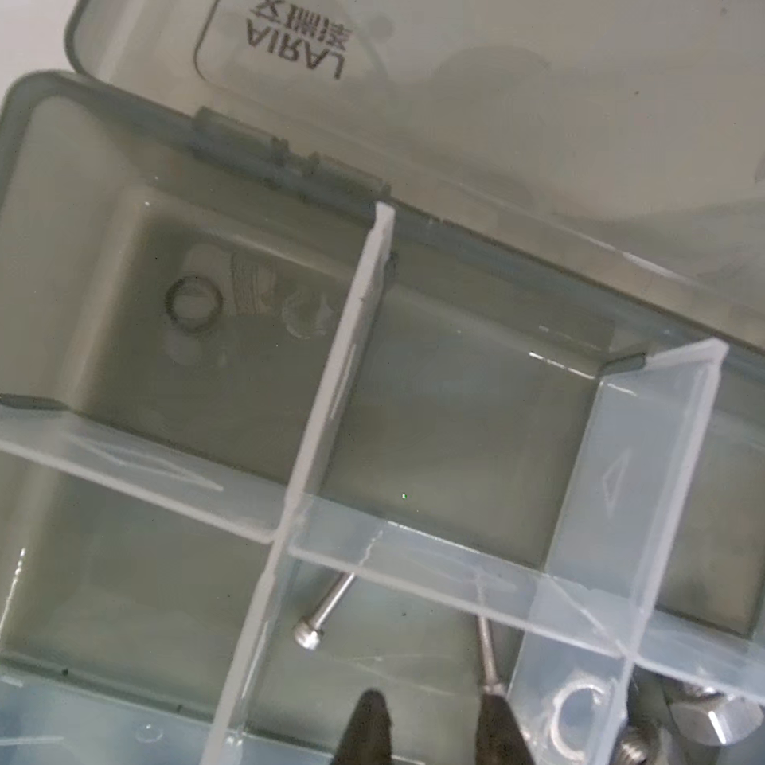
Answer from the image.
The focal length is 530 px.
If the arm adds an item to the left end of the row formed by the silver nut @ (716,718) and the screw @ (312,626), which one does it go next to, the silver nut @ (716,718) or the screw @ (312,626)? the screw
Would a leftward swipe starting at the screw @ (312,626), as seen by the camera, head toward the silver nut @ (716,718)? no
